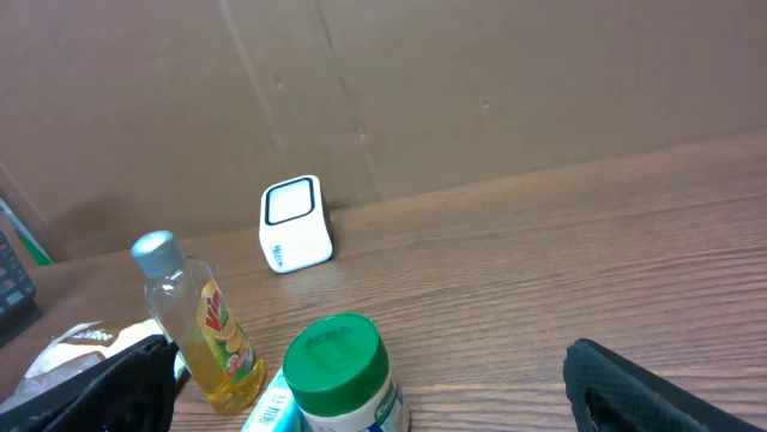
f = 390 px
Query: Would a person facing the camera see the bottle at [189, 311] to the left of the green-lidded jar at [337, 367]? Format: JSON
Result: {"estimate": "no"}
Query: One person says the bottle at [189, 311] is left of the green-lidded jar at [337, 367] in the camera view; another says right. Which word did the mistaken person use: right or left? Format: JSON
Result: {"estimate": "right"}
